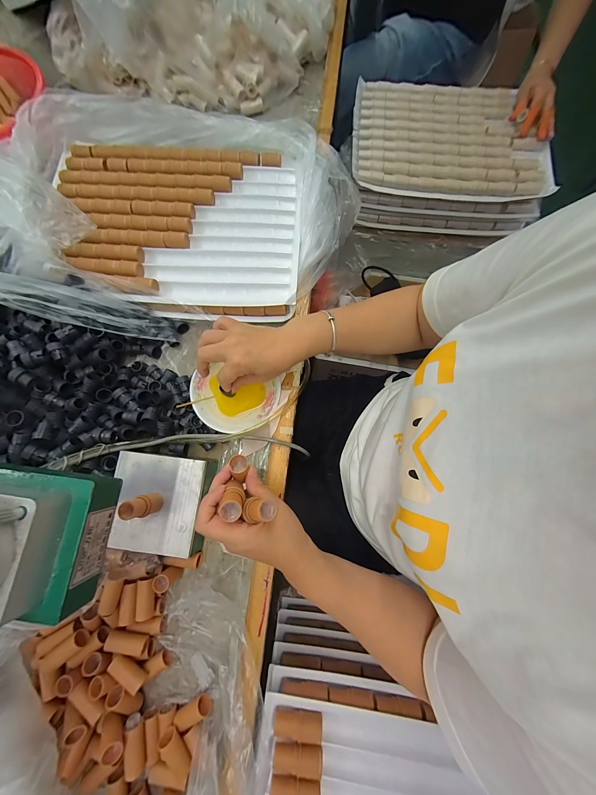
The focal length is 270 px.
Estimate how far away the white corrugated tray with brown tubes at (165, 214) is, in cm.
46.4
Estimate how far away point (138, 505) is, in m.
0.321
